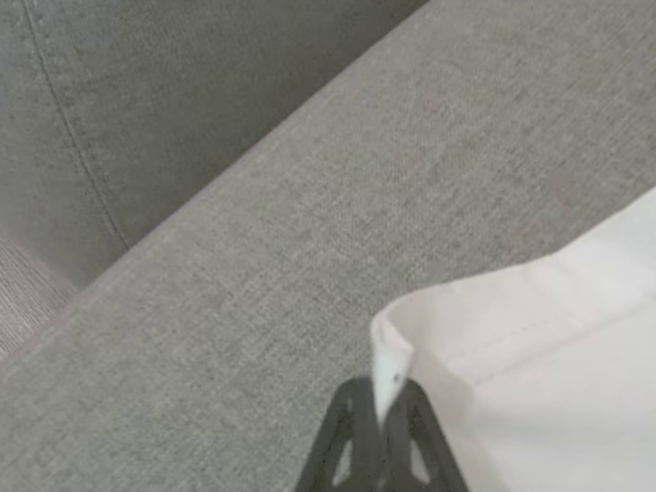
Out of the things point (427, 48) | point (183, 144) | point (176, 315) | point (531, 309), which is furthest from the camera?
point (183, 144)

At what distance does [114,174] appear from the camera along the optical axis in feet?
0.943

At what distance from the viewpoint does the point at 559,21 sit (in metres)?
0.169

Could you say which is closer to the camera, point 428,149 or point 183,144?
point 428,149

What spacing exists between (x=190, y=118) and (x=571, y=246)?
7.40 inches

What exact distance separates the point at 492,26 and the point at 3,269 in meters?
0.502

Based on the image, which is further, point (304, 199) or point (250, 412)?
point (304, 199)

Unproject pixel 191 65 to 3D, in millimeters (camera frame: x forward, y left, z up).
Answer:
(269, 51, 68)

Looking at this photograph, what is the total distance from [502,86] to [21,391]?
0.428 feet

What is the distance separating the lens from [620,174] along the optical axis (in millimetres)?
139

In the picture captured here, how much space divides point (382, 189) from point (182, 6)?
14.3 cm

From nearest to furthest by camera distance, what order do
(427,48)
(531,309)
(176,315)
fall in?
(531,309), (176,315), (427,48)

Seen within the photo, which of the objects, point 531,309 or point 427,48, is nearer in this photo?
point 531,309

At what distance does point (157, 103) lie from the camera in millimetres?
271

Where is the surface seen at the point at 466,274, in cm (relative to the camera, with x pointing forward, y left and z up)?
(13.4, -2.8, -0.6)

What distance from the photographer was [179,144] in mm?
286

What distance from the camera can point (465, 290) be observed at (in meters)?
0.131

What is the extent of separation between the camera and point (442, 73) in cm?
17.1

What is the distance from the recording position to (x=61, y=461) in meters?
0.132

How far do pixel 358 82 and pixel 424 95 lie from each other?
22 mm

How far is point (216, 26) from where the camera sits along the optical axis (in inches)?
10.50

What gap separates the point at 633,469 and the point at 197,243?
0.108m

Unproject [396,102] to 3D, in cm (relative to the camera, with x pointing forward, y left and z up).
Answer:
(17.0, -1.7, 3.5)
